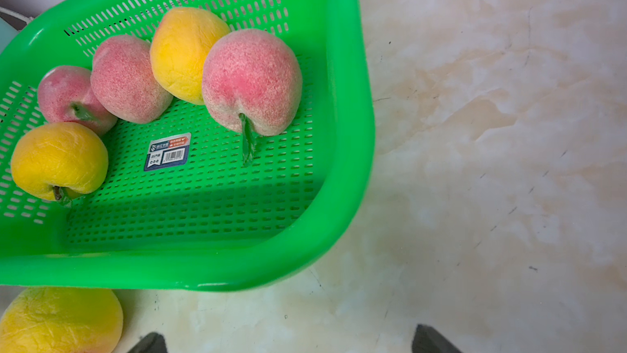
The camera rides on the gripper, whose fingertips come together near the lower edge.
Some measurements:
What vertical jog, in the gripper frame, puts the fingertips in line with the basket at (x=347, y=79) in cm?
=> 7.3 cm up
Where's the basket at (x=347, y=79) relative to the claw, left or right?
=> right
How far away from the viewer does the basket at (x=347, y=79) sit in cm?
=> 13.2 cm
